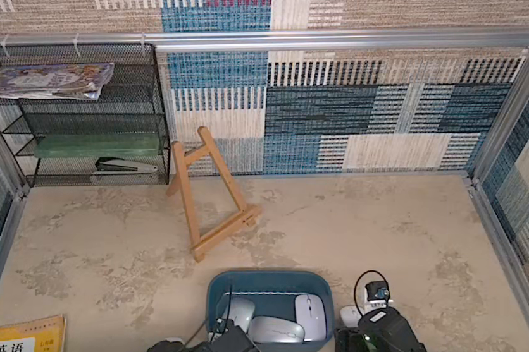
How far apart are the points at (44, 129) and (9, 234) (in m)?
0.277
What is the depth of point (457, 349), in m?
0.936
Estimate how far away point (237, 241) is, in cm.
110.7
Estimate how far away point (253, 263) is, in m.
1.065
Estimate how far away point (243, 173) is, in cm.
125.9
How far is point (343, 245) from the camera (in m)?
1.102
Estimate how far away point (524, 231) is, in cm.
108.9
